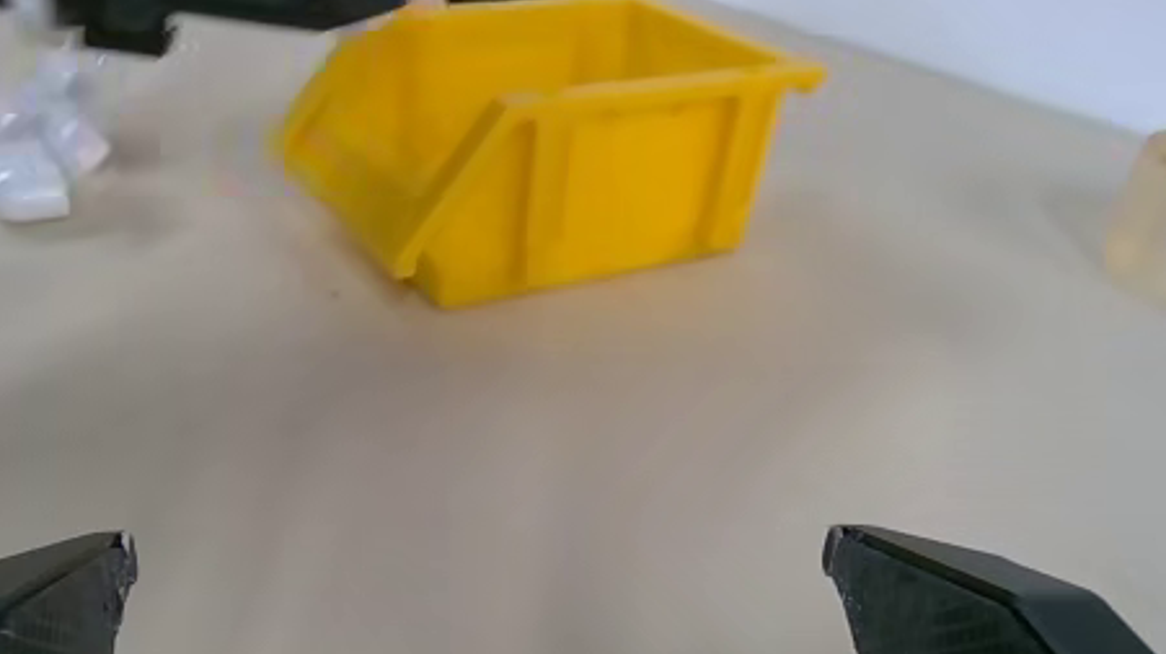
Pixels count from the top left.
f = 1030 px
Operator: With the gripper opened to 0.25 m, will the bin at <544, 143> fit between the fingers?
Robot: yes
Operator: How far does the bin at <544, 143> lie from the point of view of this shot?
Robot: 0.347 m
